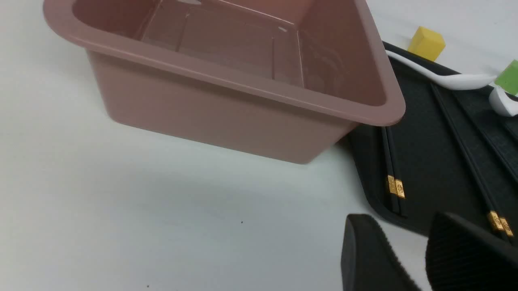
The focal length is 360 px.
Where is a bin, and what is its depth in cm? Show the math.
Pixel: (227, 113)
Endpoints: (96, 82), (397, 82)
Apparent span = 397 - 96 = 301 px
Actual span ~ 20.6 cm
Distance = focal length * actual span / apparent span = 360 * 20.6 / 301 = 24.6 cm
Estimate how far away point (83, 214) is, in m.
0.219
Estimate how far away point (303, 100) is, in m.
0.219
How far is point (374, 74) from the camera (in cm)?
27.3
